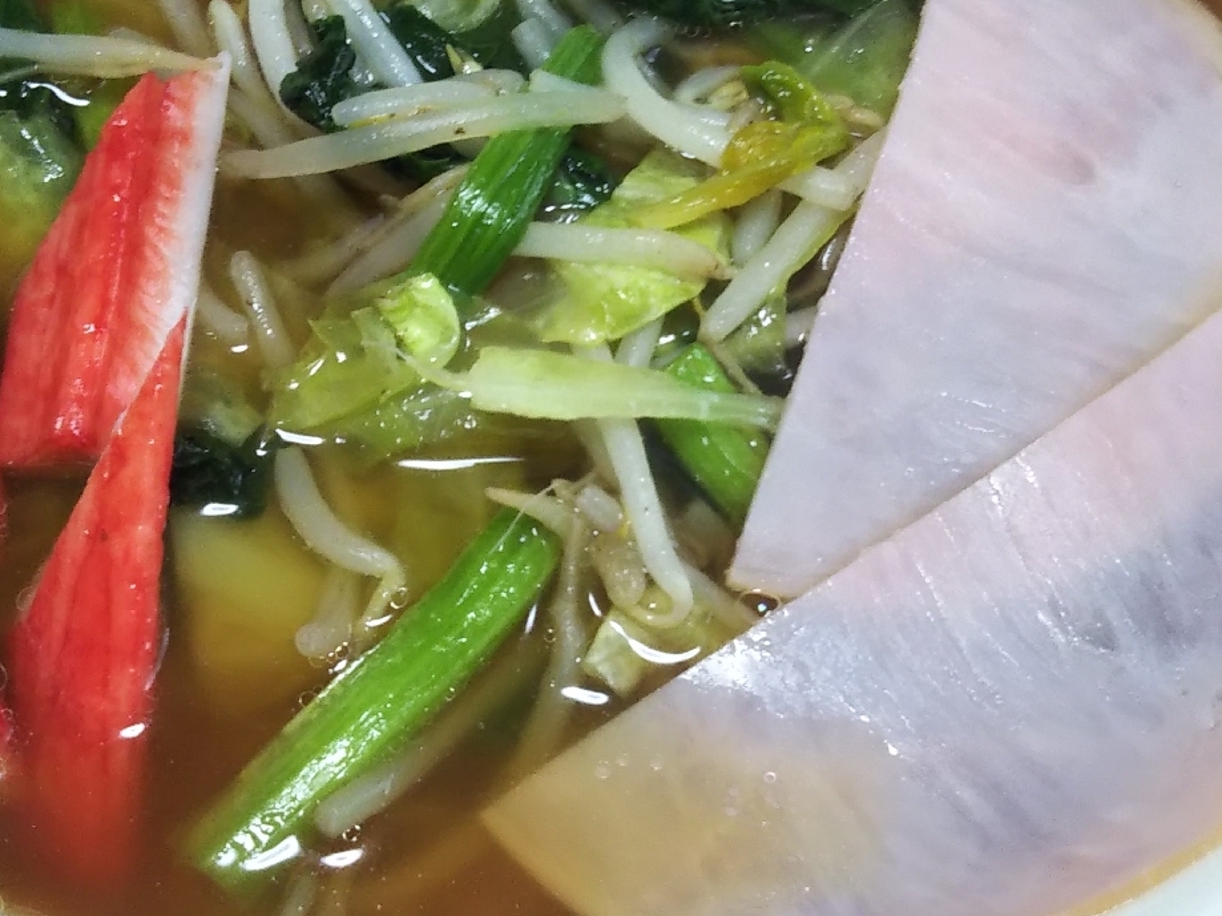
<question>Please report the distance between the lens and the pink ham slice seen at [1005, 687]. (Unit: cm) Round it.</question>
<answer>About 17 centimetres</answer>
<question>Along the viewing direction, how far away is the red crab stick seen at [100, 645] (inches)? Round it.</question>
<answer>About 7 inches</answer>
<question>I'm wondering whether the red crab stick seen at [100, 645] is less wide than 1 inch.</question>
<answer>Yep</answer>
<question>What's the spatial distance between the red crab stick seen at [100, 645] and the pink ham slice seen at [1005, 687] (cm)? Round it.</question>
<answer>About 9 centimetres</answer>
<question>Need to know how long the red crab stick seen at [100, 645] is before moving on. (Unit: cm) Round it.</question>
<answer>About 5 centimetres</answer>
